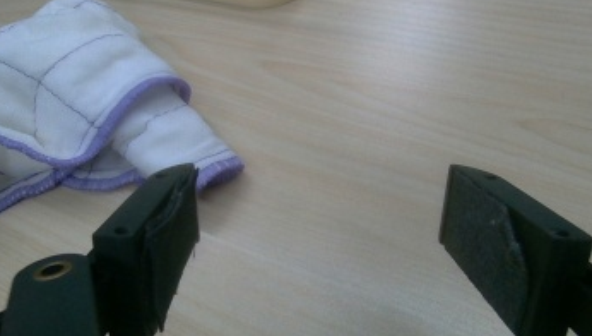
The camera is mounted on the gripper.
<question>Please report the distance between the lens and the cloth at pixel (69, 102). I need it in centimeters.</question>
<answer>Around 16.5 centimeters.</answer>
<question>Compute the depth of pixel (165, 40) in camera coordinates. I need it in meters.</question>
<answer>Around 0.253 meters.</answer>
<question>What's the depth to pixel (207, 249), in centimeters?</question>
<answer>Around 15.9 centimeters.</answer>
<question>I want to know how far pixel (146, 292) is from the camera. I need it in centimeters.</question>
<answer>Around 6.7 centimeters.</answer>
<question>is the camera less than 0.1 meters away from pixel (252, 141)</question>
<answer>No.</answer>
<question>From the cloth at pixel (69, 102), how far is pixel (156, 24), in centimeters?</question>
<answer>Around 12.5 centimeters.</answer>
